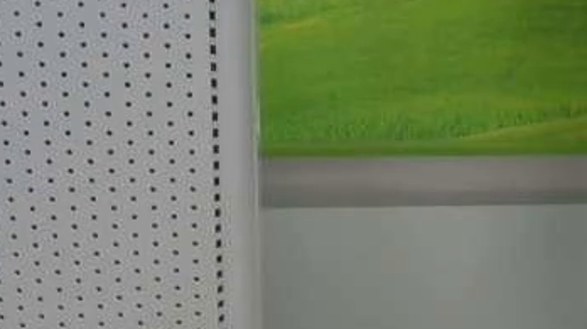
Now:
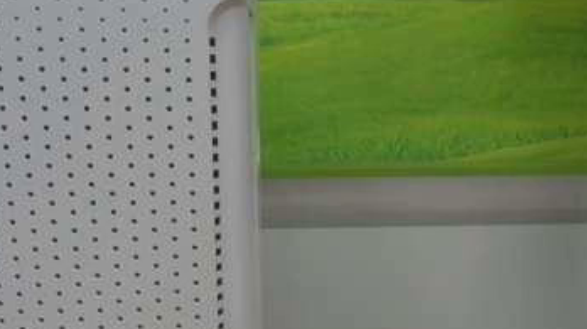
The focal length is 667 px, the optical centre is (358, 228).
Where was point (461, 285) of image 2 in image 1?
[462, 266]
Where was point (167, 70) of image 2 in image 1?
[167, 26]
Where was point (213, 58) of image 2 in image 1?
[212, 15]
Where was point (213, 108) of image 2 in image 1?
[213, 66]
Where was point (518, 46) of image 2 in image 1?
[520, 24]
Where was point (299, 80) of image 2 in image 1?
[299, 58]
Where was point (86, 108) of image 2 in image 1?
[85, 65]
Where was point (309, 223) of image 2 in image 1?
[309, 203]
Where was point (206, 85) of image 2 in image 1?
[206, 41]
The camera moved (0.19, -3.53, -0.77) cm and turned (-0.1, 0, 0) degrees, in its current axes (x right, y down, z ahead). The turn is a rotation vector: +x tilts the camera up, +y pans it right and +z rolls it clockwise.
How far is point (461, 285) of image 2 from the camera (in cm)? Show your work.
Match in image 1: (462, 266)
Lens distortion: small
Corrected for the turn = (462, 266) rotated by (0.1, 0, 0) degrees = (462, 265)
Shift in y = 265 - 285 = -20 px
Pixels from centre = 265 - 228 = 37 px
Depth = (focal length × move down - pixels from centre × move ahead) / shift = (667 × (-3.53) - 37 × (-0.77)) / (-20) = (-2354.51 - (-28.49)) / (-20) = -2326.02 / (-20) = 116.3 cm
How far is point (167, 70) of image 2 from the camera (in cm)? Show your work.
Match in image 1: (167, 26)
Lens distortion: small
Corrected for the turn = (167, 26) rotated by (0.1, 0, 0) degrees = (167, 25)
Shift in y = 25 - 70 = -45 px
Pixels from centre = 25 - 228 = -203 px
Depth = (focal length × move down - pixels from centre × move ahead) / shift = (667 × (-3.53) - (-203) × (-0.77)) / (-45) = (-2354.51 - 156.31) / (-45) = -2510.82 / (-45) = 55.8 cm
